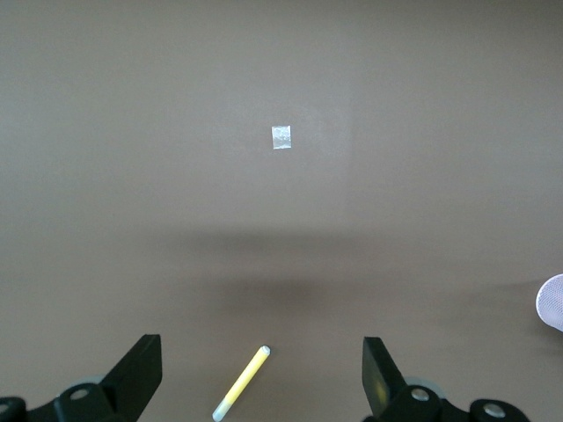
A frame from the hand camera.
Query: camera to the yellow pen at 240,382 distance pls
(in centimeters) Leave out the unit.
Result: 48.3
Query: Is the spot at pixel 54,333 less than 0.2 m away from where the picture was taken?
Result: No
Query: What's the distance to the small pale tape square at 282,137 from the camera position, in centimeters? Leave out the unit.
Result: 45.5
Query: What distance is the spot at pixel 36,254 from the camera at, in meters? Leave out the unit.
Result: 0.470
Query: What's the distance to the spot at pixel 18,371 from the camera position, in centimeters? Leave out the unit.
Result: 48.9
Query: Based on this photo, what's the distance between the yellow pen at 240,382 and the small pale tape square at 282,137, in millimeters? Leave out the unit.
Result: 349
